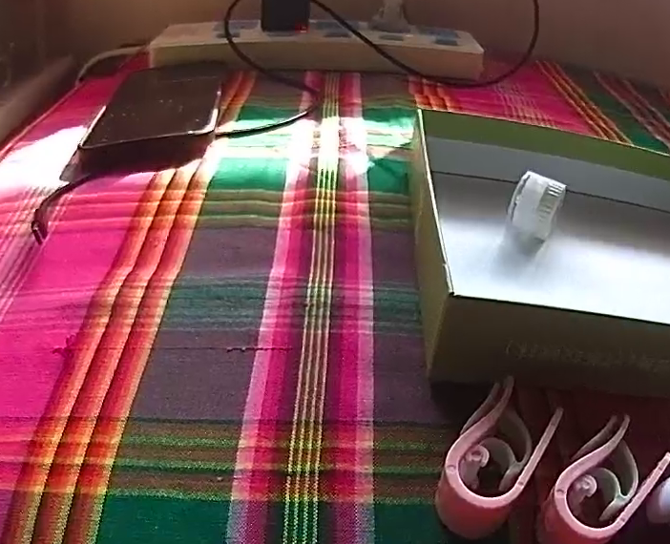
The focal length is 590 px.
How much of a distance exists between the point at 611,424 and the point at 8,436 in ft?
0.604

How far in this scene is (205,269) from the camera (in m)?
0.229

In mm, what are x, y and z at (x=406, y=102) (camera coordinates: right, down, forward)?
(43, -114, 378)

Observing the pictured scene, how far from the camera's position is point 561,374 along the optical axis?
17.5 cm

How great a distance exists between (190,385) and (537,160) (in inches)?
7.93

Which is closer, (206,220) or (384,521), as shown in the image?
(384,521)

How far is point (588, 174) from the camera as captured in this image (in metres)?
0.284

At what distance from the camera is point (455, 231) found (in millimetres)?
251

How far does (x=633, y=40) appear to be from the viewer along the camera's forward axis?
0.520 m

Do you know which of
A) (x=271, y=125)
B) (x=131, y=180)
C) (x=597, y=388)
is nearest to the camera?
(x=597, y=388)

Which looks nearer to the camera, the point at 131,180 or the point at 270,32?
the point at 131,180

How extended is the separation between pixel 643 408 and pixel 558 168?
0.147m

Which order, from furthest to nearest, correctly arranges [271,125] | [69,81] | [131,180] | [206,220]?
[69,81], [271,125], [131,180], [206,220]

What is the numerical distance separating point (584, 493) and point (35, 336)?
190 mm

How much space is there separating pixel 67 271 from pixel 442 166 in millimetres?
180

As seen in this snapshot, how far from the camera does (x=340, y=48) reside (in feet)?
1.405

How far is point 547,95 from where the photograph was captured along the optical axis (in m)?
0.441

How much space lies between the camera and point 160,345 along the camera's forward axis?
0.194 m

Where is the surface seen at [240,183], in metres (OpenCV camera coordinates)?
(-0.045, -0.044, 0.280)

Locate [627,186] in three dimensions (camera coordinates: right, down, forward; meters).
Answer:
(0.151, -0.053, 0.286)

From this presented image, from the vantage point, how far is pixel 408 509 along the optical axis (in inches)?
5.74

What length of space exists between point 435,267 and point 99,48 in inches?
19.32
